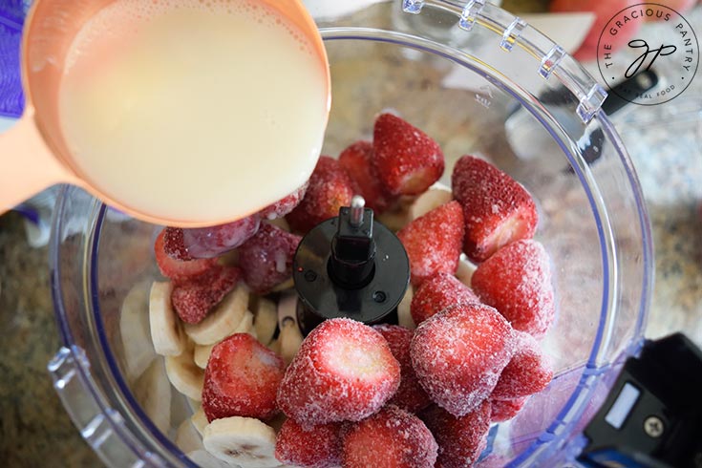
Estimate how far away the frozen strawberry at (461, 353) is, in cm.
21.5
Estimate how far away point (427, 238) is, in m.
0.26
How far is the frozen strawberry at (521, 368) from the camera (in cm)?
22.4
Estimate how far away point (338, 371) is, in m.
0.21
